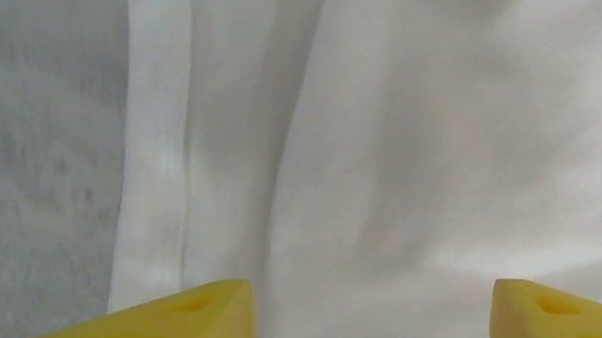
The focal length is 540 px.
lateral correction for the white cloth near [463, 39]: Right.
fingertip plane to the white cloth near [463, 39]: 5.9 centimeters.
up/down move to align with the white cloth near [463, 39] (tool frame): Up: 3.0 centimeters.
